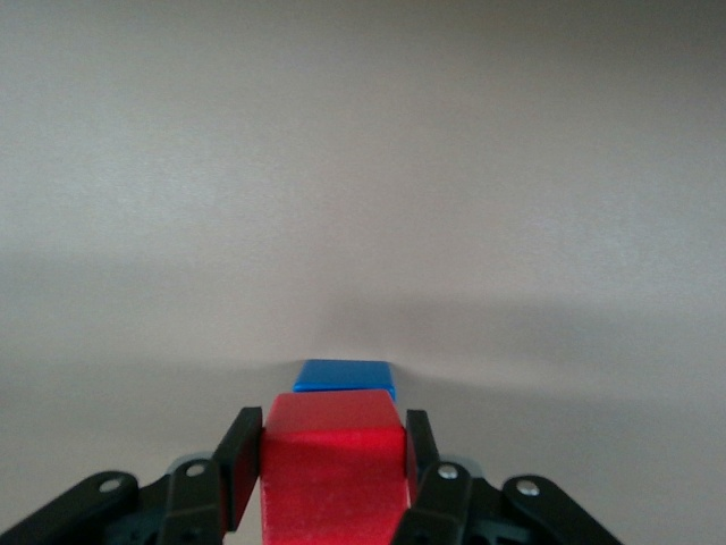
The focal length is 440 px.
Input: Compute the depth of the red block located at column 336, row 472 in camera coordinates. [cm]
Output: 14.7
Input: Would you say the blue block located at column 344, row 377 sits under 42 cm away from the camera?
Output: Yes.
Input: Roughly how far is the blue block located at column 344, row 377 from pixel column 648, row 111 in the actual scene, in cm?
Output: 22.5
